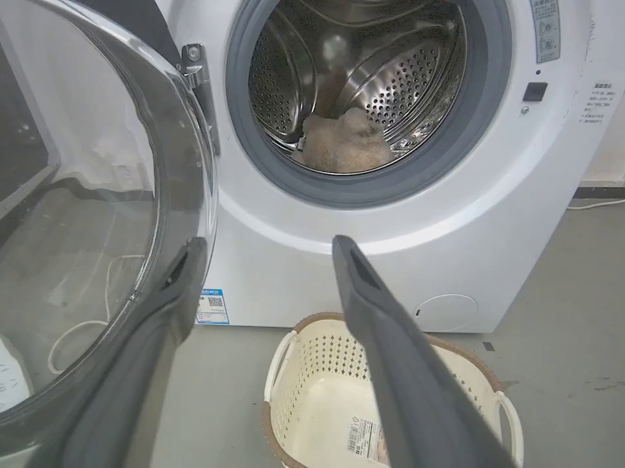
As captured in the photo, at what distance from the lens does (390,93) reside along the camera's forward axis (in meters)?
0.74

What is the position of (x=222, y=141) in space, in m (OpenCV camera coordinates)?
(-0.125, -0.129, 0.430)

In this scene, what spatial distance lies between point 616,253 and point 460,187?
2.421ft

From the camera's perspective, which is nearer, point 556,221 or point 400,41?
point 556,221

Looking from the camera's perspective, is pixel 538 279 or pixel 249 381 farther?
pixel 538 279

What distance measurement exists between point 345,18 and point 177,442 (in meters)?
0.86

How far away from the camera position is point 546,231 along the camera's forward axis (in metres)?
0.51

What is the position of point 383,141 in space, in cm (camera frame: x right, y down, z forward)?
(12.6, -16.6, 58.7)

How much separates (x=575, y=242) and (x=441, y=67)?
652mm

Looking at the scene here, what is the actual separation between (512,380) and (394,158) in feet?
1.52

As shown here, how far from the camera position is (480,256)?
0.54 meters

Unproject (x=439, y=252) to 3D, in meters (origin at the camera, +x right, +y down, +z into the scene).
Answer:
(0.200, 0.030, 0.532)

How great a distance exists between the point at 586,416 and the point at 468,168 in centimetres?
48.7

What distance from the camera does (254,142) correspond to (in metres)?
0.43

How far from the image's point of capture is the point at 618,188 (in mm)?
1081

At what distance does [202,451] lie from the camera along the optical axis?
0.50 meters

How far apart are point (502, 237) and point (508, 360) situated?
295 mm

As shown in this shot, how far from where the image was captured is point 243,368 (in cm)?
61.5

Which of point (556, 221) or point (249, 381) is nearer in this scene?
point (556, 221)

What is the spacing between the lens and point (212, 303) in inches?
24.08

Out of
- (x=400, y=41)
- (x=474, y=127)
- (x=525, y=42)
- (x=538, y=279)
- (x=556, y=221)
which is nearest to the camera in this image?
(x=525, y=42)

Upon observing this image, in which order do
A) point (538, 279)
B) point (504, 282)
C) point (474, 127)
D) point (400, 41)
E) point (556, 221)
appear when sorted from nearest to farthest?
point (474, 127) → point (556, 221) → point (504, 282) → point (400, 41) → point (538, 279)

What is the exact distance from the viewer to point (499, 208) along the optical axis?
18.95 inches
